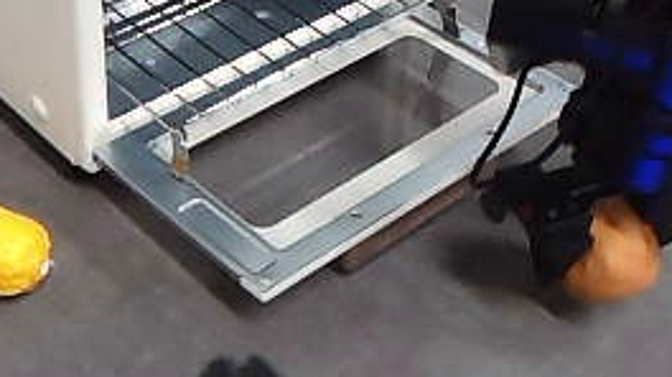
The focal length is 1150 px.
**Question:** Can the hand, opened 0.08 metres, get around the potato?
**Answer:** Yes

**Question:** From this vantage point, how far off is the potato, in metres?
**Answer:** Approximately 0.621 metres

